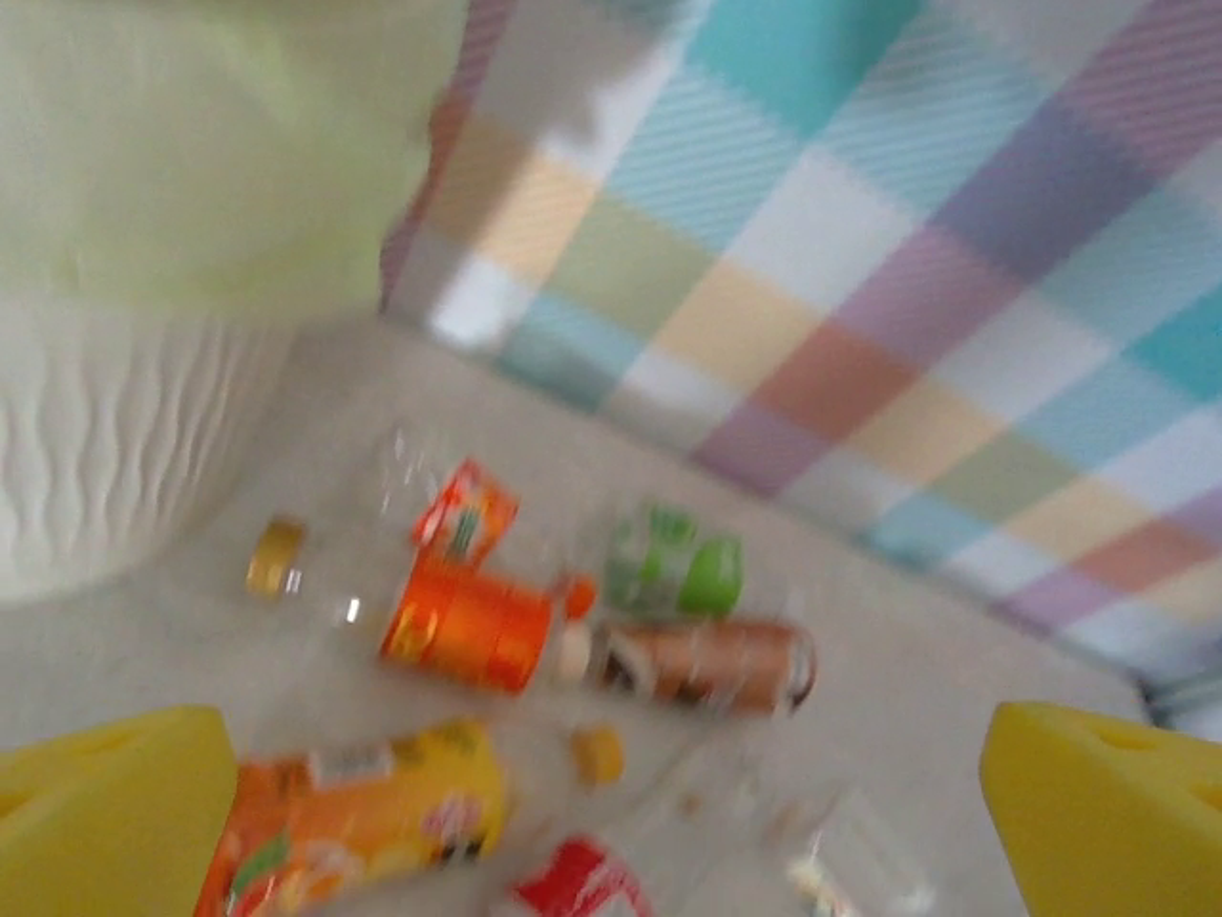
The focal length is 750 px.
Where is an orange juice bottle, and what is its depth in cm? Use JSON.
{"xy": [325, 822], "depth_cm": 29.0}
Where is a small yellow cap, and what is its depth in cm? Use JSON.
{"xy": [281, 539], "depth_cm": 36.2}
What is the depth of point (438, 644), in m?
0.37
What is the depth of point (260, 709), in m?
0.36
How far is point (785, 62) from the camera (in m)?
0.39
